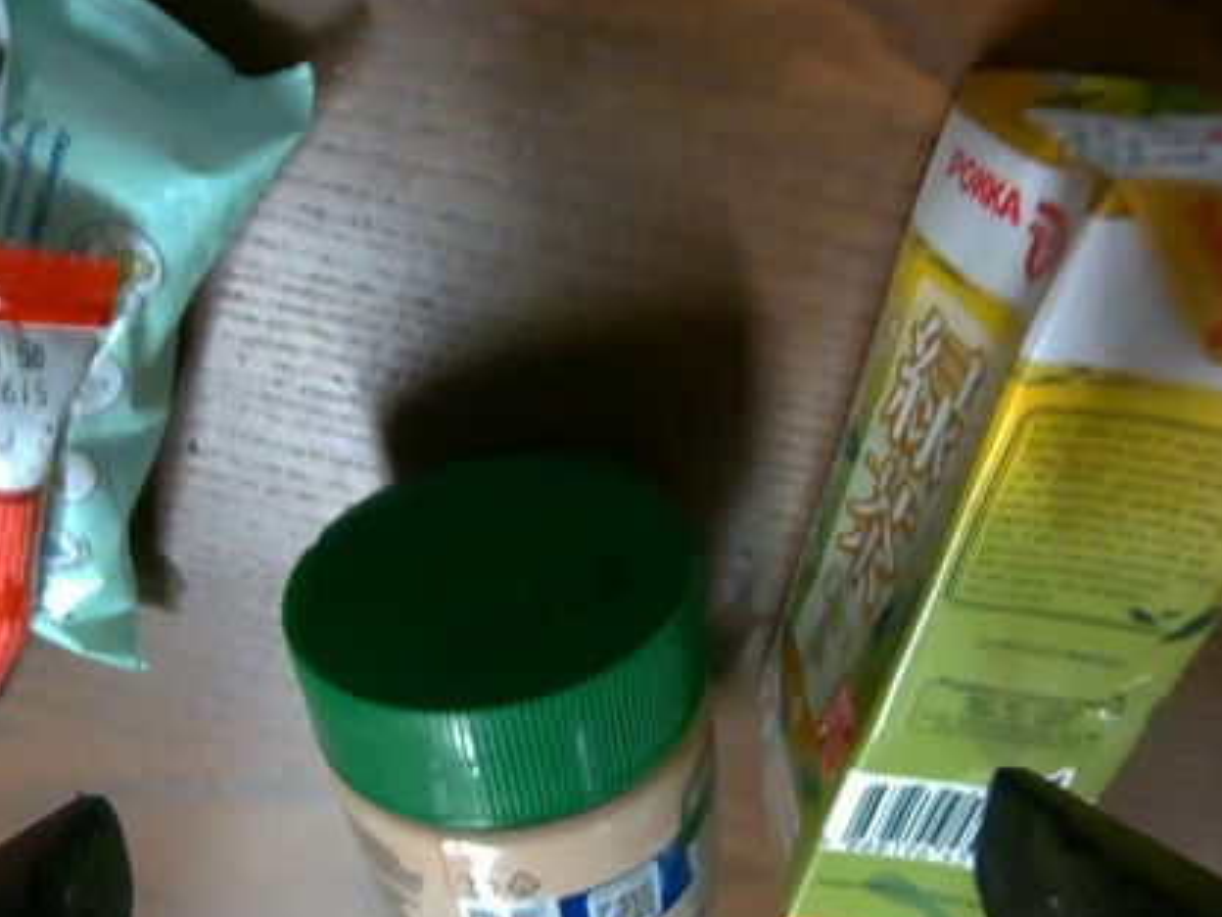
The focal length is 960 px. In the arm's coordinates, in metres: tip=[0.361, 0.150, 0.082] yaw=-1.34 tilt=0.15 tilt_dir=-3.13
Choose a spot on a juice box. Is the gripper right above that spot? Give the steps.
Juice box: at (1164, 295)
Spot straight below the gripper: (549, 480)
Offset right in the image ≈ 0.065 m
Offset up in the image ≈ 0.046 m
Image right, in the arm's axes = (cos(yaw), sin(yaw)) = (cos(-1.34), sin(-1.34)) = (0.229, -0.973)
Image up, in the arm's axes = (-sin(yaw), cos(yaw)) = (0.973, 0.229)
Move = offset right × image right + offset up × image up = 0.065 × (0.229, -0.973) + 0.046 × (0.973, 0.229) = (0.060, -0.053) m
New position = tip + move = (0.361, 0.150) + (0.060, -0.053) = (0.421, 0.097) m
Length of the move = √(0.060² + (-0.053)²) = 0.080 m
Lined up (within 0.02 m)? 0.080 ≥ 0.02, so no
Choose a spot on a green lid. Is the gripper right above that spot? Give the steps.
Green lid: at (492, 612)
Spot straight below the gripper: (549, 480)
Offset right in the image ≈ -0.008 m
Offset up in the image ≈ -0.006 m
Image right, in the arm's axes = (cos(yaw), sin(yaw)) = (cos(-1.34), sin(-1.34)) = (0.229, -0.973)
Image up, in the arm's axes = (-sin(yaw), cos(yaw)) = (0.973, 0.229)
Move = offset right × image right + offset up × image up = -0.008 × (0.229, -0.973) + (-0.006) × (0.973, 0.229) = (-0.008, 0.006) m
New position = tip + move = (0.361, 0.150) + (-0.008, 0.006) = (0.353, 0.156) m
Length of the move = √((-0.008)² + 0.006²) = 0.010 m
Lined up (within 0.02 m)? 0.010 < 0.02, so yes
